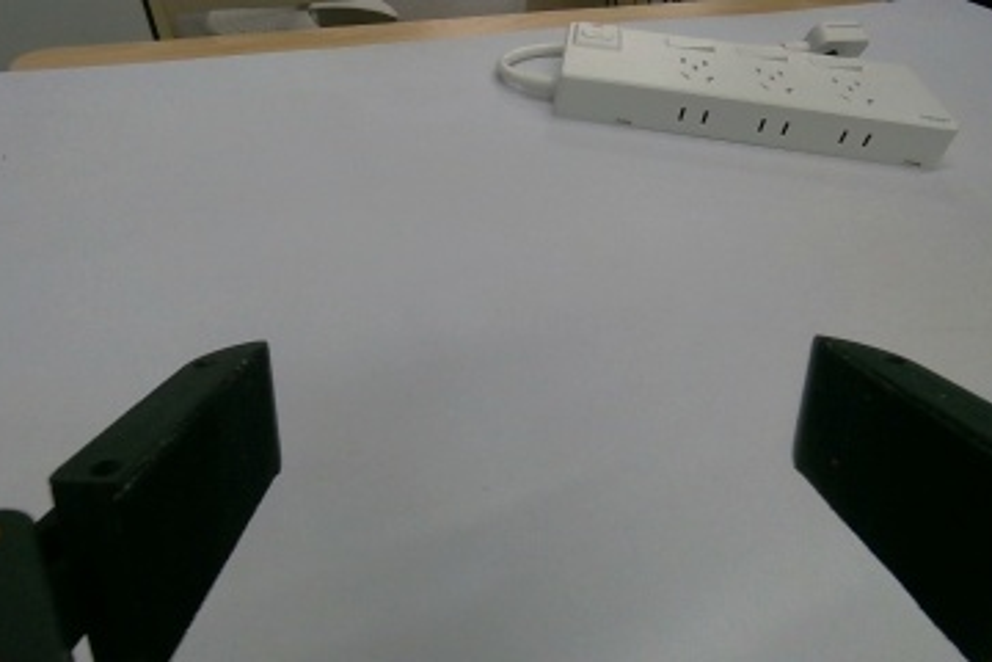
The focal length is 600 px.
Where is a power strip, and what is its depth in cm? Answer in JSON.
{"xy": [786, 97], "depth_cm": 32.2}
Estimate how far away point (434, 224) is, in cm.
26.3
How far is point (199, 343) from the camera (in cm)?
20.7
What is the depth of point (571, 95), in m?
0.34
